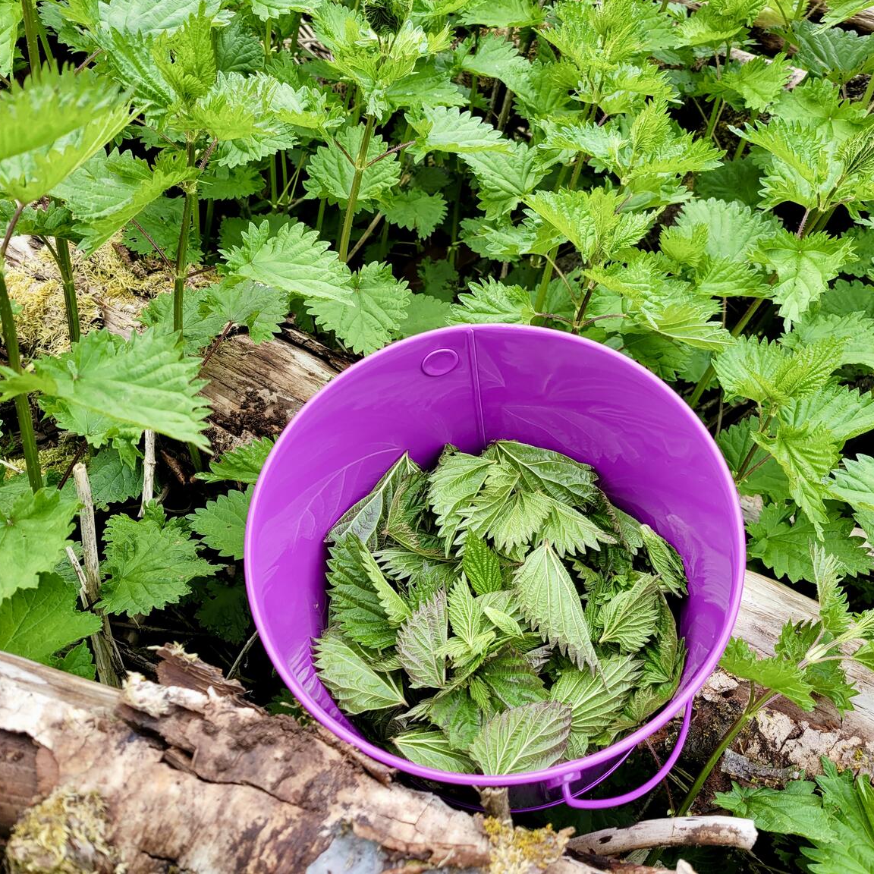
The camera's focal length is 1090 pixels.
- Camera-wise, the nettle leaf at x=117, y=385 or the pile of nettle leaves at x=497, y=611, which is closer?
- The nettle leaf.
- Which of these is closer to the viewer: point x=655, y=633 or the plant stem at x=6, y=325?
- The plant stem at x=6, y=325.
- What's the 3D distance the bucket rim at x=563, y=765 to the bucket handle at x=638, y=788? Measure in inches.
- Roughly 2.6 inches.
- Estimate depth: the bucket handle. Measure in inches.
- Roughly 19.4 inches.
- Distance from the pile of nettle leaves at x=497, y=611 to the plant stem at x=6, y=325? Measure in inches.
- Roughly 10.4 inches.
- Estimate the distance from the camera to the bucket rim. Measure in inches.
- Roughly 17.5 inches.
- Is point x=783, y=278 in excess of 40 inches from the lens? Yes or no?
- No.
